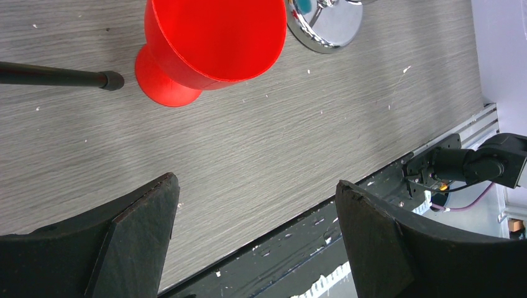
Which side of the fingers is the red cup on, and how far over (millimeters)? left by 35
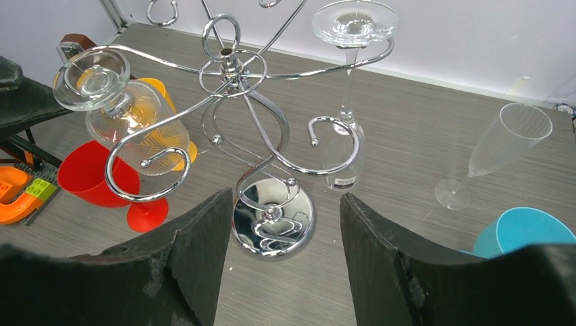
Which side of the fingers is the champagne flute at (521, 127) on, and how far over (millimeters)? right by 283
